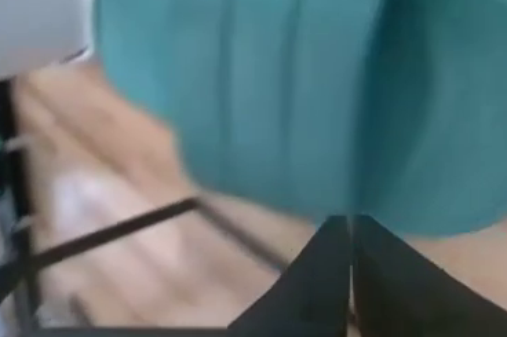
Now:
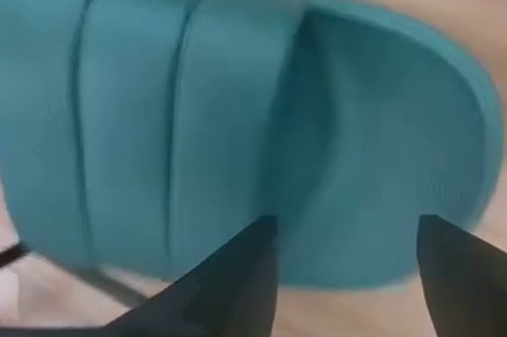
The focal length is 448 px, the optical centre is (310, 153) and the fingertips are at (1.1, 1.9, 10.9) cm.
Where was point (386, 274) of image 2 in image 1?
[467, 223]
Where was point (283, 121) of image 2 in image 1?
[385, 80]
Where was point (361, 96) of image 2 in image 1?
[455, 56]
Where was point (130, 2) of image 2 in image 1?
out of view
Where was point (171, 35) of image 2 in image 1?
[291, 2]
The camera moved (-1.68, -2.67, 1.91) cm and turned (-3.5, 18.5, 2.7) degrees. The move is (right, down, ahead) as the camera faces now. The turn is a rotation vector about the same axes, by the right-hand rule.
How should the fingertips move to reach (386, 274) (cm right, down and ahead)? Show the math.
Same point in image 1: (467, 223)
Lens distortion: small
With the camera's turn undone = (467, 223) rotated by (3.5, -18.5, -2.7) degrees = (318, 188)
Disparity in y = 188 − 274 = -86 px
Pixels from centre = 188 − 153 = 35 px
Depth = (focal length × move down − pixels from centre × move ahead) / disparity = (448 × (-2.67) − 35 × 1.91) / (-86) = (-1196.16 − 66.85) / (-86) = -1263.01 / (-86) = 14.7 cm
Right of the camera = (x − centre x) × depth / focal length = (386 − 310) × 14.7 / 448 = 2.5 cm
Down from the camera = (y − centre y) × depth / focal length = (274 − 153) × 14.7 / 448 = 4.0 cm
Offset = (right, down, depth) − fingertips = (2.5, 4.0, 14.7) − (1.1, 1.9, 10.9) = (1.4, 2.1, 3.8) cm
Would closing now pinch that exact spot? no
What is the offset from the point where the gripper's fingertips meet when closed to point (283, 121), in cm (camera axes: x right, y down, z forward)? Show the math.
Same point in image 1: (385, 80)
Lens distortion: small
With the camera's turn undone = (385, 80) rotated by (3.5, -18.5, -2.7) degrees = (235, 51)
Disparity in y = 51 − 121 = -70 px
Pixels from centre = 51 − 153 = -102 px
Depth = (focal length × move down − pixels from centre × move ahead) / disparity = (448 × (-2.67) − (-102) × 1.91) / (-70) = (-1196.16 − (-194.82)) / (-70) = -1001.34 / (-70) = 14.3 cm
Right of the camera = (x − centre x) × depth / focal length = (283 − 310) × 14.3 / 448 = -0.9 cm
Down from the camera = (y − centre y) × depth / focal length = (121 − 153) × 14.3 / 448 = -1.0 cm
Offset = (right, down, depth) − fingertips = (-0.9, -1.0, 14.3) − (1.1, 1.9, 10.9) = (-2.0, -2.9, 3.4) cm
Would closing now pinch that exact spot? no
